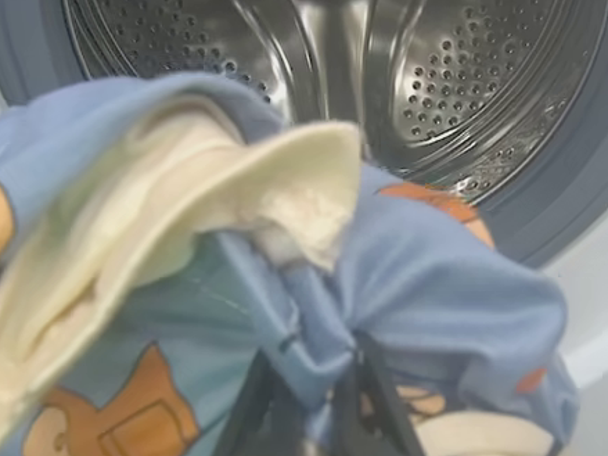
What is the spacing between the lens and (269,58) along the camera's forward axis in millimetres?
359

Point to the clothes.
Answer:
(144, 298)

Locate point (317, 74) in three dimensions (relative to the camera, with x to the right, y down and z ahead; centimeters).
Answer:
(0.8, -8.0, 36.5)

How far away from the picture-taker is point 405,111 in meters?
0.373

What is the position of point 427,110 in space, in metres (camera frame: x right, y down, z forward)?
(0.067, -0.063, 0.371)

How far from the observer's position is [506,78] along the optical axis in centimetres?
35.7

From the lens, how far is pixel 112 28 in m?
0.337

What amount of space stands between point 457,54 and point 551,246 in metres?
0.117

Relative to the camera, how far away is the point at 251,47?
0.355 metres

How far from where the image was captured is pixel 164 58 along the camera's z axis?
35.4cm

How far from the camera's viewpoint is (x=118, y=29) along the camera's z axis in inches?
13.33

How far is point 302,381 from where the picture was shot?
91 millimetres
